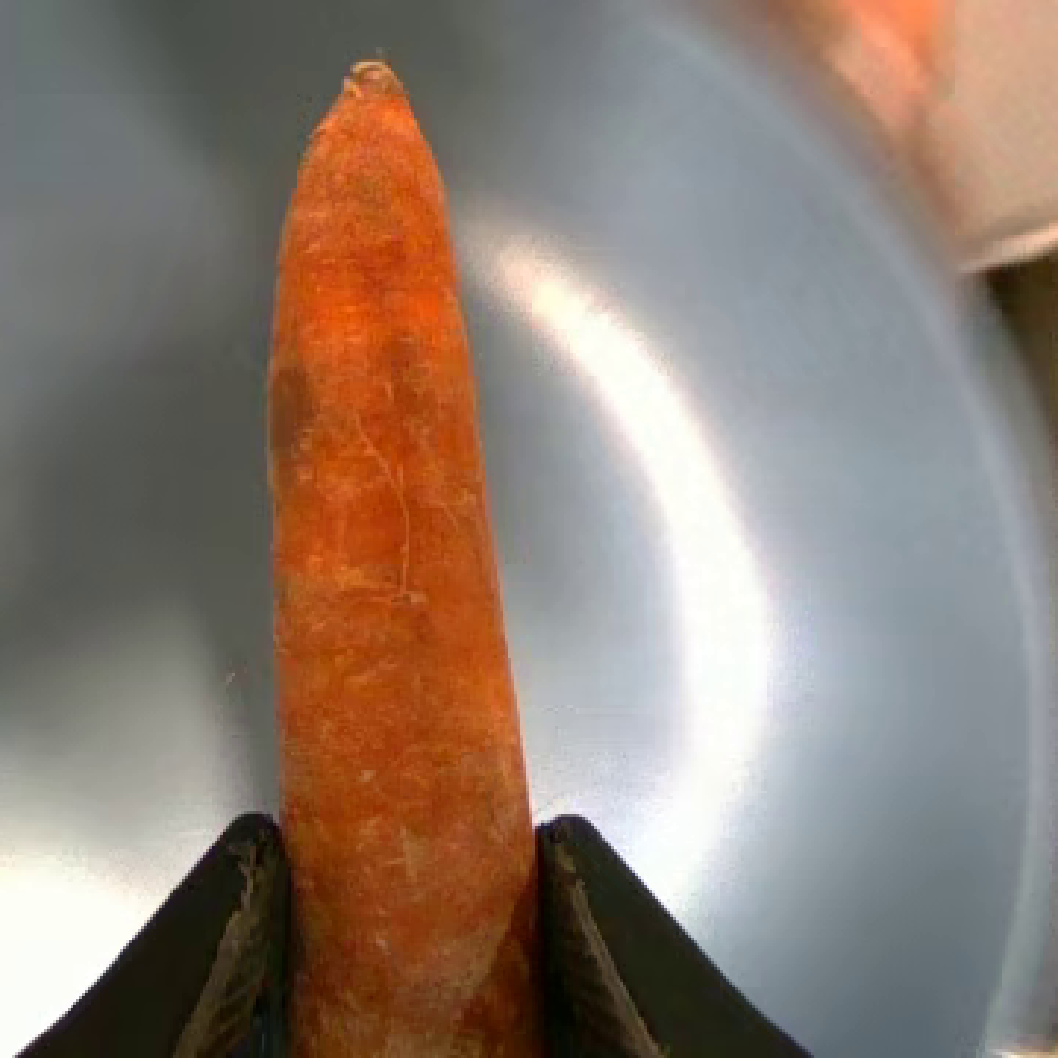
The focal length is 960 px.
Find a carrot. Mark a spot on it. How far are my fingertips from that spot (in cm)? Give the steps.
Where the fingertips would meet: at (389, 867), depth ≈ 9.5 cm
Carrot: at (401, 724), depth ≈ 8.3 cm
Forward = object depth − fingertip depth = 8.3 − 9.5 = -1.2 cm
Right of the fingertips ≈ 0.1 cm
Down from the fingertips ≈ -1.7 cm
Distance = √(forward² + right² + down²) = √((-1.2)² + 0.1² + (-1.7)²) = 2.1 cm
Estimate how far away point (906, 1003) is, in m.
0.14
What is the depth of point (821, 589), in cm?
15.3
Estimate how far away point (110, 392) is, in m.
0.14
